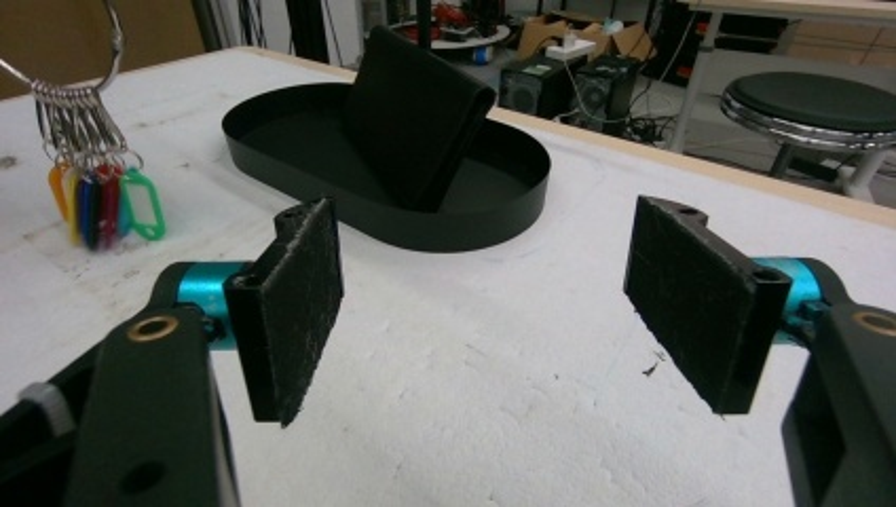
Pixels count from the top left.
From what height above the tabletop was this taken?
179 mm
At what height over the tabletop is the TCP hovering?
105 mm
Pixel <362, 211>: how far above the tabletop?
19 mm
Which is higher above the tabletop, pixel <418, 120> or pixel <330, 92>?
pixel <418, 120>
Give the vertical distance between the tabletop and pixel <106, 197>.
35 mm
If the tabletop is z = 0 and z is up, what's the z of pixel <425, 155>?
39 mm
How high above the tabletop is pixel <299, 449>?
0 mm
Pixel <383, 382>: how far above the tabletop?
0 mm
